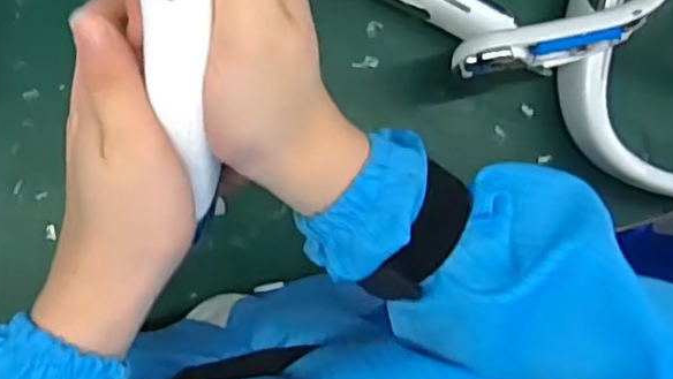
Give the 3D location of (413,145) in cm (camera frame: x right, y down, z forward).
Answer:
(3.1, -1.9, 30.5)

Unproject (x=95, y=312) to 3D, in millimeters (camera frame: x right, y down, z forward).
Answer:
(-89, 45, 266)

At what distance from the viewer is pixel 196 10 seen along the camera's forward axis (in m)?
0.242

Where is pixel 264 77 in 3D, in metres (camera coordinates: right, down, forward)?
(-0.025, -0.038, 0.244)

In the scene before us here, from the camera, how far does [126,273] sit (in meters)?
0.265

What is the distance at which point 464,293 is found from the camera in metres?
0.285

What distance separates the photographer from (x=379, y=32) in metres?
0.595

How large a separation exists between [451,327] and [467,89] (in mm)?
345

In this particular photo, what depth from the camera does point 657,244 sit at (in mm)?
1301

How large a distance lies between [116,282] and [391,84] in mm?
382

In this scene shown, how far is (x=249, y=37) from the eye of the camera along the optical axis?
23.7 centimetres

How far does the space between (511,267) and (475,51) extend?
263 mm

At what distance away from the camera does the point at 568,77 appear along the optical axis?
602 millimetres

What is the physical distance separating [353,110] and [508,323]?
0.344 metres

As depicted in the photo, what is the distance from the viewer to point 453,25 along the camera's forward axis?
563mm

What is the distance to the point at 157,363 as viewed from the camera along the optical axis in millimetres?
397

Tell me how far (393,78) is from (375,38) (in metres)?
0.037
